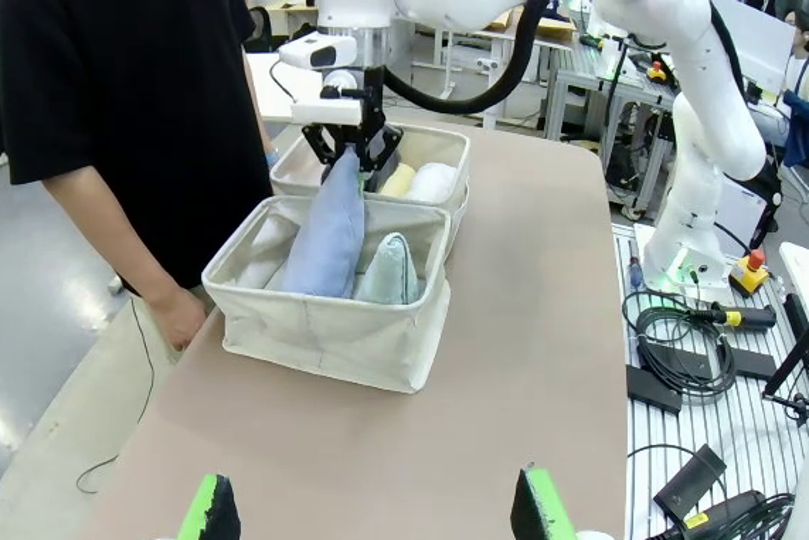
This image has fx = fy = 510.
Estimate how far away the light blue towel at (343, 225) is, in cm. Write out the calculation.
True size ≈ 7.3 cm
Endpoints: (307, 217), (364, 230)
Size in pixels = √((364 - 307)² + (230 - 217)²) = 58 px
Depth = focal length × true size / size in pixels = 510 × 7.3 / 58 = 64.2 cm
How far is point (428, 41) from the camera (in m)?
4.30
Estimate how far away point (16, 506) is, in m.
1.42
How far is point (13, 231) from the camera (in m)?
2.56
